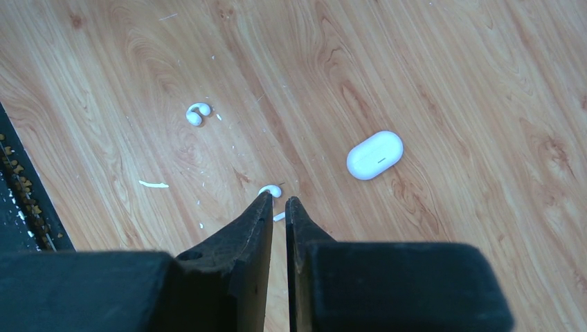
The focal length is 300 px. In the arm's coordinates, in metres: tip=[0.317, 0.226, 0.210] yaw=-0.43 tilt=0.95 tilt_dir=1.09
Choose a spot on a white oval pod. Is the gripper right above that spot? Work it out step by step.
White oval pod: pixel (376, 155)
Where the gripper would land: (274, 191)
Gap right in the picture: about 0.110 m
Gap up in the picture: about 0.038 m
Picture right, in the arm's axes = (cos(yaw), sin(yaw)) = (cos(-0.43), sin(-0.43)) = (0.909, -0.417)
Picture up, in the arm's axes = (-sin(yaw), cos(yaw)) = (0.417, 0.909)
Move = gap right * picture right + gap up * picture up = 0.110 * (0.909, -0.417) + 0.038 * (0.417, 0.909) = (0.116, -0.011) m
New position = tip + move = (0.317, 0.226) + (0.116, -0.011) = (0.433, 0.215) m
Length of the move = sqrt(0.116^2 + (-0.011)^2) = 0.117 m
Lined up (within 0.02 m)? 0.117 >= 0.02, so no
